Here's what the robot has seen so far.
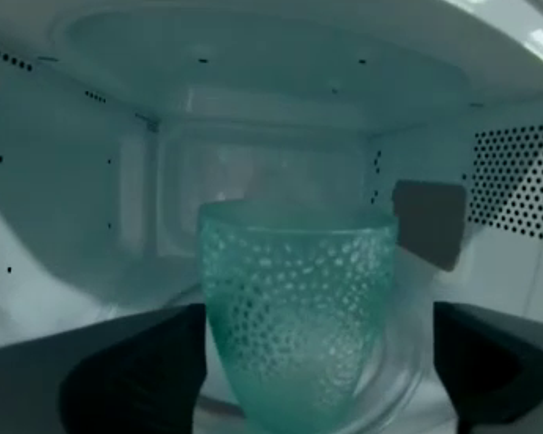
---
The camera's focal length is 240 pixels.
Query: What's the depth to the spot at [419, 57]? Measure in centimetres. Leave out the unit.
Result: 7.7
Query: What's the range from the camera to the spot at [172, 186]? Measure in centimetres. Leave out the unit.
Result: 30.9
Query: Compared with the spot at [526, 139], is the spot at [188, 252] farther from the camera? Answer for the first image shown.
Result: Yes
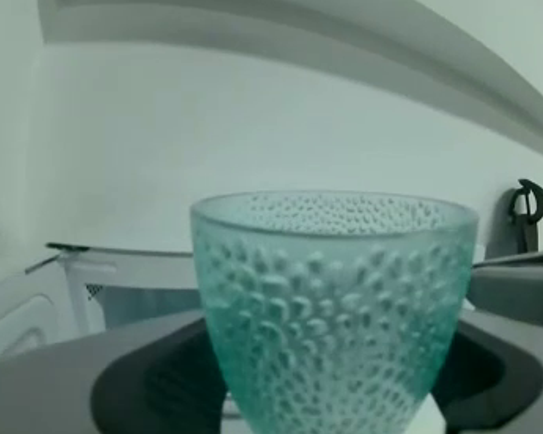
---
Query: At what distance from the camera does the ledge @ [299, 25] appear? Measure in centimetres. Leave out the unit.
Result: 42.3
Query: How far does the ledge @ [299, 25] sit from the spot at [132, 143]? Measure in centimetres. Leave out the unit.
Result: 41.8
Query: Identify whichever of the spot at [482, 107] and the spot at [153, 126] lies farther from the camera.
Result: spot at [482, 107]
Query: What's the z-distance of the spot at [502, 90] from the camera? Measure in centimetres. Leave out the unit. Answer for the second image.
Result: 50.3
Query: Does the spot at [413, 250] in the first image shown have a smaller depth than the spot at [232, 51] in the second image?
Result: Yes
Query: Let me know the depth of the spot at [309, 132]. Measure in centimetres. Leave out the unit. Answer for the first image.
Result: 29.7
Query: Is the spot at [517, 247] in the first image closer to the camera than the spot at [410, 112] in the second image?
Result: Yes
